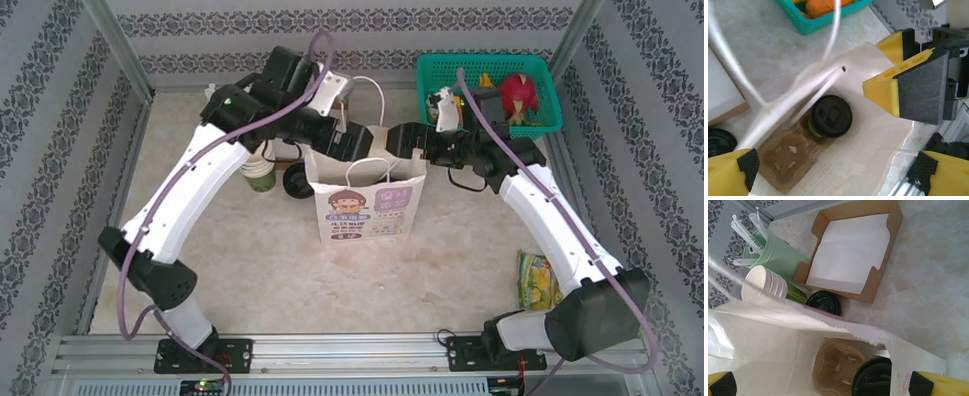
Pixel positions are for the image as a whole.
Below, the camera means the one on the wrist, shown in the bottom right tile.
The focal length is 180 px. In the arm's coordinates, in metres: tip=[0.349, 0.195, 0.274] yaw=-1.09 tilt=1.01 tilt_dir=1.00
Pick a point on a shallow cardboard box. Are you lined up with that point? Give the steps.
Shallow cardboard box: pixel (854, 251)
Spot straight below the gripper: (923, 381)
Offset right in the image ≈ -0.089 m
Offset up in the image ≈ 0.287 m
Image right, in the arm's axes = (cos(yaw), sin(yaw)) = (cos(-1.09), sin(-1.09)) = (0.462, -0.887)
Image up, in the arm's axes = (-sin(yaw), cos(yaw)) = (0.887, 0.462)
Move = offset right * image right + offset up * image up = -0.089 * (0.462, -0.887) + 0.287 * (0.887, 0.462) = (0.213, 0.212) m
New position = tip + move = (0.349, 0.195) + (0.213, 0.212) = (0.562, 0.407) m
Distance to move = sqrt(0.213^2 + 0.212^2) = 0.301 m
Lined up (within 0.02 m)? 0.301 >= 0.02, so no
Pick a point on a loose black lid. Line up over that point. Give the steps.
Loose black lid: pixel (824, 302)
Spot straight below the gripper: (923, 381)
Offset right in the image ≈ -0.167 m
Offset up in the image ≈ 0.172 m
Image right, in the arm's axes = (cos(yaw), sin(yaw)) = (cos(-1.09), sin(-1.09)) = (0.462, -0.887)
Image up, in the arm's axes = (-sin(yaw), cos(yaw)) = (0.887, 0.462)
Move = offset right * image right + offset up * image up = -0.167 * (0.462, -0.887) + 0.172 * (0.887, 0.462) = (0.075, 0.228) m
New position = tip + move = (0.349, 0.195) + (0.075, 0.228) = (0.424, 0.423) m
Distance to move = sqrt(0.075^2 + 0.228^2) = 0.240 m
Already lined up (within 0.02 m)? 0.240 >= 0.02, so no
